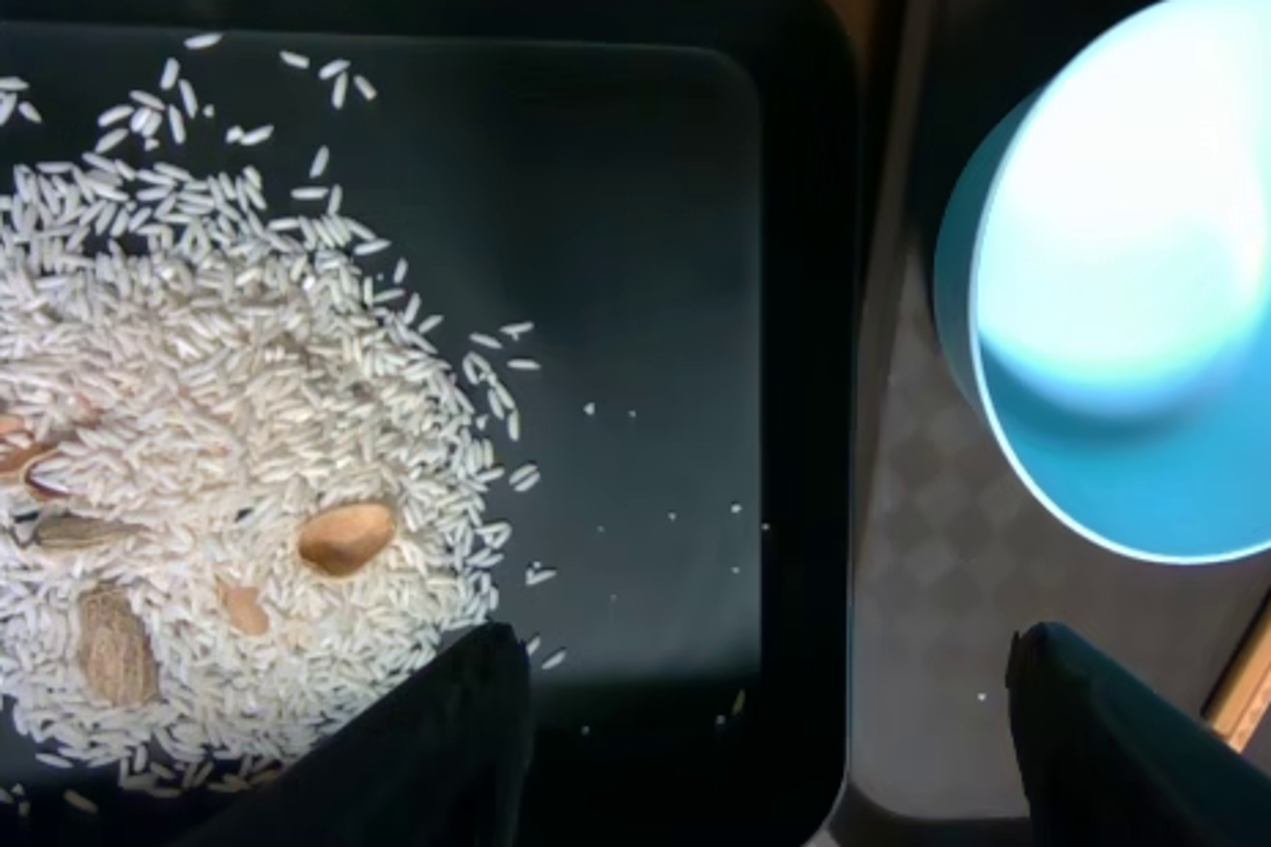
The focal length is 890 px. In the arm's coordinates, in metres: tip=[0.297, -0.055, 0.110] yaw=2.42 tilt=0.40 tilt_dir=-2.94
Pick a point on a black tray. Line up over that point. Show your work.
Black tray: pixel (623, 217)
Where the gripper would land: (636, 431)
Offset right in the picture ≈ -0.003 m
Offset up in the picture ≈ 0.048 m
Picture right, in the arm's axes = (cos(yaw), sin(yaw)) = (cos(2.42), sin(2.42)) = (-0.751, 0.661)
Picture up, in the arm's axes = (-sin(yaw), cos(yaw)) = (-0.661, -0.751)
Move = offset right · picture right + offset up · picture up = -0.003 · (-0.751, 0.661) + 0.048 · (-0.661, -0.751) = (-0.029, -0.038) m
Goal = tip + move = (0.297, -0.055) + (-0.029, -0.038) = (0.268, -0.093) m
Length of the move = √((-0.029)² + (-0.038)²) = 0.048 m
Lined up before moving (within 0.02 m)? 0.048 ≥ 0.02, so no
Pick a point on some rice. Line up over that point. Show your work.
Rice: pixel (184, 409)
Where the gripper would land: (636, 431)
Offset right in the picture ≈ -0.092 m
Offset up in the picture ≈ 0.009 m
Picture right, in the arm's axes = (cos(yaw), sin(yaw)) = (cos(2.42), sin(2.42)) = (-0.751, 0.661)
Picture up, in the arm's axes = (-sin(yaw), cos(yaw)) = (-0.661, -0.751)
Move = offset right · picture right + offset up · picture up = -0.092 · (-0.751, 0.661) + 0.009 · (-0.661, -0.751) = (0.063, -0.068) m
Goal = tip + move = (0.297, -0.055) + (0.063, -0.068) = (0.360, -0.123) m
Length of the move = √(0.063² + (-0.068)²) = 0.093 m
Lined up before moving (within 0.02 m)? 0.093 ≥ 0.02, so no
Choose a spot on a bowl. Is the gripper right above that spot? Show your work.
Bowl: pixel (1209, 272)
Where the gripper would land: (636, 431)
Offset right in the picture ≈ 0.149 m
Offset up in the picture ≈ 0.037 m
Picture right, in the arm's axes = (cos(yaw), sin(yaw)) = (cos(2.42), sin(2.42)) = (-0.751, 0.661)
Picture up, in the arm's axes = (-sin(yaw), cos(yaw)) = (-0.661, -0.751)
Move = offset right · picture right + offset up · picture up = 0.149 · (-0.751, 0.661) + 0.037 · (-0.661, -0.751) = (-0.136, 0.071) m
Goal = tip + move = (0.297, -0.055) + (-0.136, 0.071) = (0.161, 0.016) m
Length of the move = √((-0.136)² + 0.071²) = 0.153 m
Lined up (within 0.02 m)? 0.153 ≥ 0.02, so no
